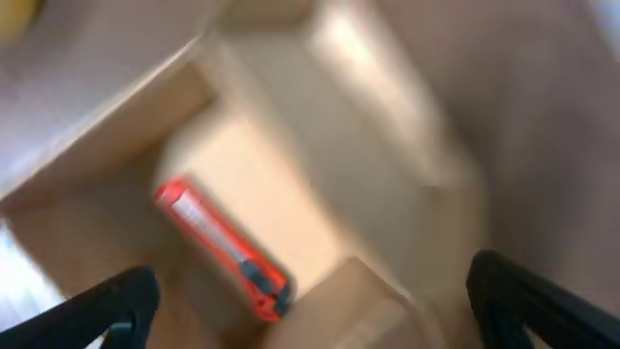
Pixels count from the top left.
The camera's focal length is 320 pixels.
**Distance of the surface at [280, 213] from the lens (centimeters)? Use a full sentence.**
The surface at [280, 213] sits 28.6 cm from the camera.

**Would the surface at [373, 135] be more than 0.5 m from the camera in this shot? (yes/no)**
No.

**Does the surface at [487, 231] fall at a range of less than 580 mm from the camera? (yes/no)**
Yes.

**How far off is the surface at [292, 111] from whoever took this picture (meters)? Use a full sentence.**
In this image, the depth of the surface at [292, 111] is roughly 0.288 m.

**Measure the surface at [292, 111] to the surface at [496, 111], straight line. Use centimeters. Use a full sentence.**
The vector from the surface at [292, 111] to the surface at [496, 111] has a length of 21.0 cm.

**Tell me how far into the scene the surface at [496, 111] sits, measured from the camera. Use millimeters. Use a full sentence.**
The distance between the lens and the surface at [496, 111] is 320 mm.

